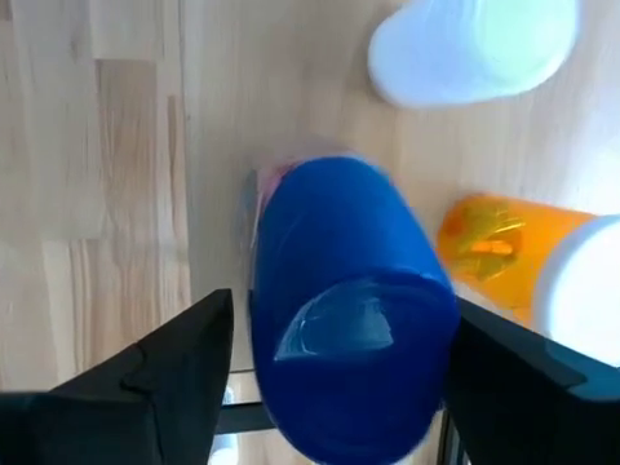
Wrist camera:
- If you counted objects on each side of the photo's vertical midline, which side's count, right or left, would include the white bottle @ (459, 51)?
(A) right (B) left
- A
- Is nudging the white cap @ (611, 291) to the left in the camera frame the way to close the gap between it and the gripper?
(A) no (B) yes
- B
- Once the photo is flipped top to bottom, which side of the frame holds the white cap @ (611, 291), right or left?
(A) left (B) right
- B
